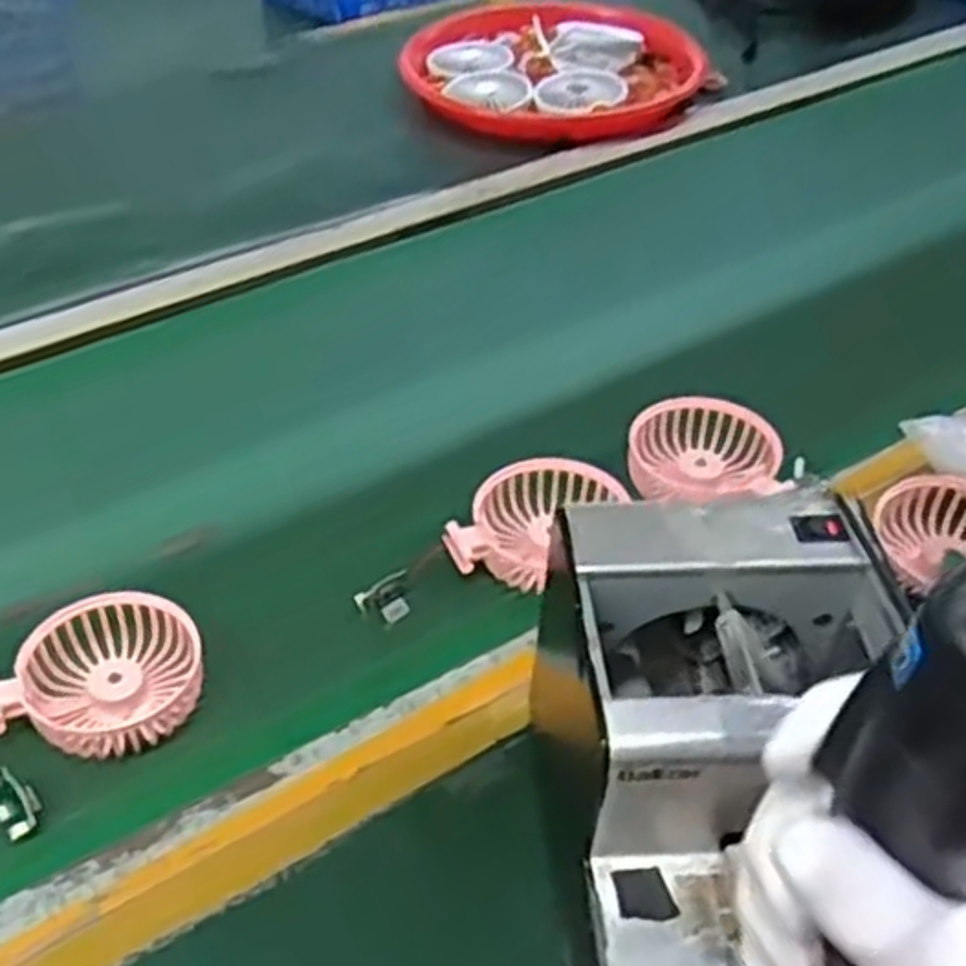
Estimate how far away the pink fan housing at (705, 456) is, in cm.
68.9
